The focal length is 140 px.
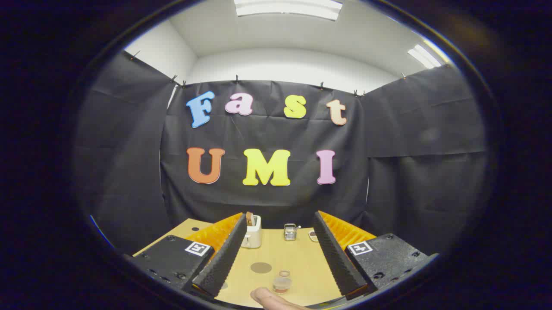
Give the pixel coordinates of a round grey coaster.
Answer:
[261, 267]

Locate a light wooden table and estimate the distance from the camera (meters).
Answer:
(302, 254), 0.585 meters

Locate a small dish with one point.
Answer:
(313,235)

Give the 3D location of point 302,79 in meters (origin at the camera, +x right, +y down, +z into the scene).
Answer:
(0.216, -0.915, 1.167)

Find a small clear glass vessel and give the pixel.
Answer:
(282, 283)

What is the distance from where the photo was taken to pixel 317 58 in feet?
3.927

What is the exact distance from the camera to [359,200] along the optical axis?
1.085 meters

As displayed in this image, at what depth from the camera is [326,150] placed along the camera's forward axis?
1.088 metres

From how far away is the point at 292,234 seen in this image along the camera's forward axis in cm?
74.7

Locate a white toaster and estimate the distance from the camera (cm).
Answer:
(252, 232), 60.8 cm

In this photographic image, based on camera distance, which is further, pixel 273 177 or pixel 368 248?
pixel 273 177

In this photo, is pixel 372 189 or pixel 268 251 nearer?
pixel 268 251

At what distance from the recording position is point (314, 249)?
24.74 inches

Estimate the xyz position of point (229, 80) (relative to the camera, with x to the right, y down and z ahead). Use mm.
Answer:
(-468, -847, 1052)

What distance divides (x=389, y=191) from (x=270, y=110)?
124.1 cm

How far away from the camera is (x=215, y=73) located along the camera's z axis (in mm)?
1077

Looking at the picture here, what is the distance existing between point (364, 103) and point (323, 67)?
65.1 cm

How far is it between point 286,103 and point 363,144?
0.802 m

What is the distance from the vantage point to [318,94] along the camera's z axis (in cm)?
116.2

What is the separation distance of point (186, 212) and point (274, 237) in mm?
753

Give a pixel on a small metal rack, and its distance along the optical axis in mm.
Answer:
(290, 231), 752 mm

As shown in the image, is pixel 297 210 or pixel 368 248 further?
pixel 297 210

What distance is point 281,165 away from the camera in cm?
103.9
